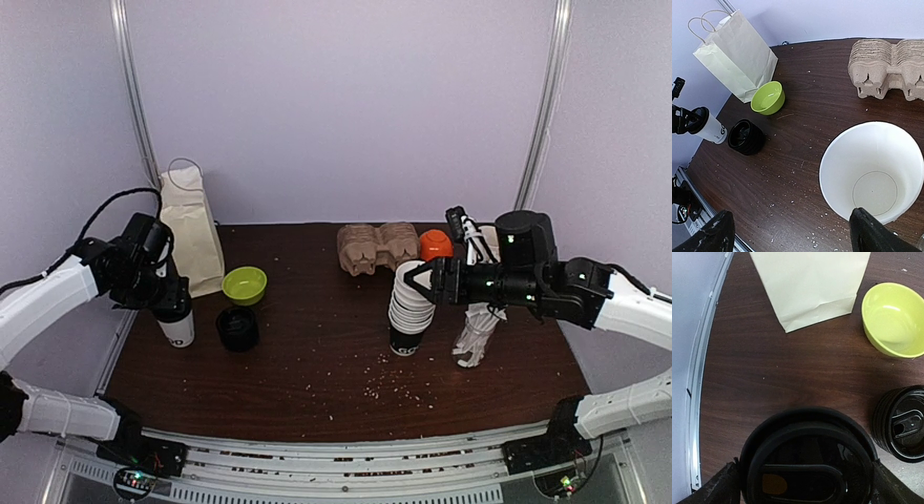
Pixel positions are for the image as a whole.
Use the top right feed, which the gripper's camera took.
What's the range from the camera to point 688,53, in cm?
About 60.6 cm
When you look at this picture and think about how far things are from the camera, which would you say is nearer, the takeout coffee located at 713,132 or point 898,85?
Point 898,85
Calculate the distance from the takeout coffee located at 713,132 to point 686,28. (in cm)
About 48.0 cm
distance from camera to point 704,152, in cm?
About 62.4 cm
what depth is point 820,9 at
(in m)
About 0.522 m
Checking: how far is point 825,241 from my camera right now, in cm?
About 29.0 cm
